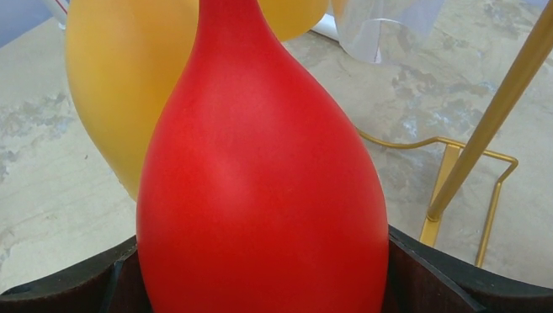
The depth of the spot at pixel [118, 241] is fifteen inches.
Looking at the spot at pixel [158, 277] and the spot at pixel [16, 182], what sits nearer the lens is the spot at pixel [158, 277].
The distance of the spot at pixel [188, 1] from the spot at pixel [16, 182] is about seventeen inches.
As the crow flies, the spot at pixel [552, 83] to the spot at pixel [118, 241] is twenty inches.
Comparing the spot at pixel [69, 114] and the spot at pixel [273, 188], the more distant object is the spot at pixel [69, 114].
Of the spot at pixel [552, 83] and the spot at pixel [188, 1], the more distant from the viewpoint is the spot at pixel [552, 83].
